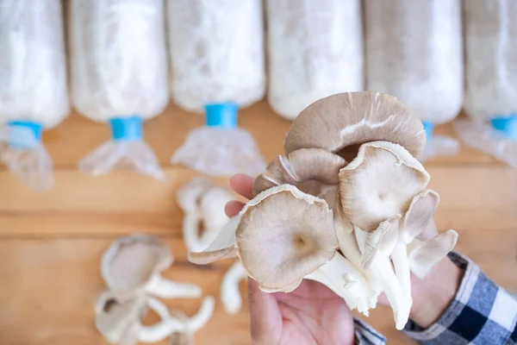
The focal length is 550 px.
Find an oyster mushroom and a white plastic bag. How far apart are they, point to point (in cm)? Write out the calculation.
Oyster mushroom: pixel (383, 212), depth ≈ 38.9 cm
White plastic bag: pixel (221, 146), depth ≈ 64.6 cm
Offset across the image ≈ 14.4 cm
Depth offset = 64.6 - 38.9 = 25.7 cm
Distance = √(offset across the image² + depth offset²) = √(14.4² + 25.7²) = 29.5 cm
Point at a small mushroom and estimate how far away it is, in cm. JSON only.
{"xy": [287, 243], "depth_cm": 38.3}
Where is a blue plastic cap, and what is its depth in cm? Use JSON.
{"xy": [21, 141], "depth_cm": 60.8}
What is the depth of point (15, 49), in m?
0.573
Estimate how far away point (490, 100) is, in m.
0.599
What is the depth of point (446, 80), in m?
0.594
